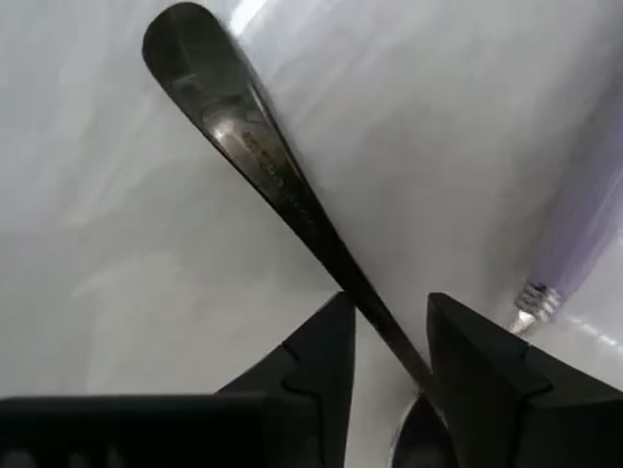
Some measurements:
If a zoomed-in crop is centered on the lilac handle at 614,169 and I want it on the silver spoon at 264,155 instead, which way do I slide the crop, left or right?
left
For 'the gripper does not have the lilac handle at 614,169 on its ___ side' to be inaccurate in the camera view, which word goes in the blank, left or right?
right
